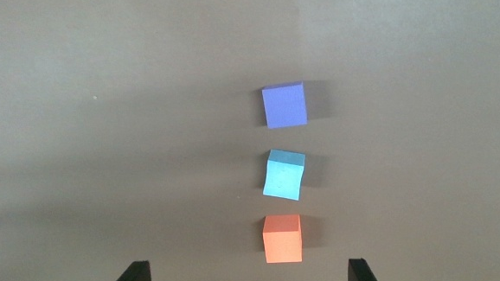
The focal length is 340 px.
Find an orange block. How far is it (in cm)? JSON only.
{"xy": [282, 237], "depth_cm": 57.2}
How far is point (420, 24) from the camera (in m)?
0.502
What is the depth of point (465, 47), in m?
0.504
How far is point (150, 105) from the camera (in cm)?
58.8
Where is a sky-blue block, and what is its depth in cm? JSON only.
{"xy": [285, 165], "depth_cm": 53.7}
